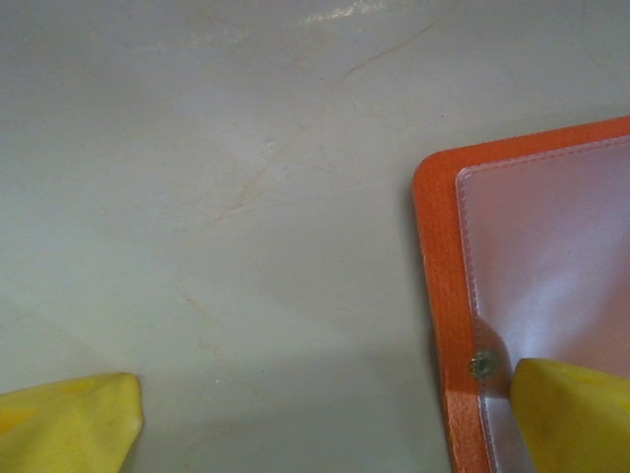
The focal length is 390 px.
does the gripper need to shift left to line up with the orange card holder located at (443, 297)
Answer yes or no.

No.

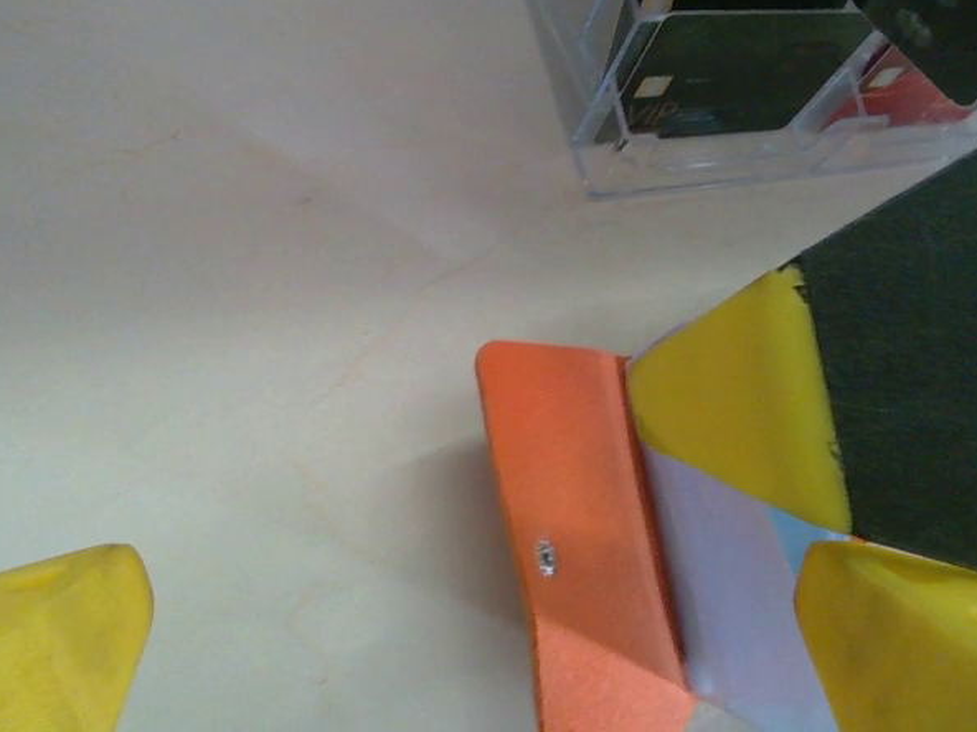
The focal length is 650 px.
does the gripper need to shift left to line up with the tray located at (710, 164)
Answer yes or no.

No.

